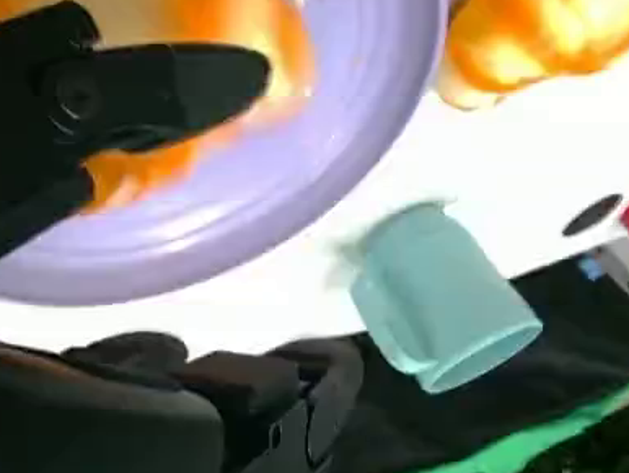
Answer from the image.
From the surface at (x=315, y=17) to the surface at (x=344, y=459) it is 25.9 inches.
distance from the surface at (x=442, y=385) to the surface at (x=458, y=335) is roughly 2.6 inches
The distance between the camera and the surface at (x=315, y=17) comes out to 8.9 inches.
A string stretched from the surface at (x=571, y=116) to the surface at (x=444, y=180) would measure 3.4 inches.
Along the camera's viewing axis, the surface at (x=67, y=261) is 10.2 inches out.
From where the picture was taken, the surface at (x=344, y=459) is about 30.8 inches away.
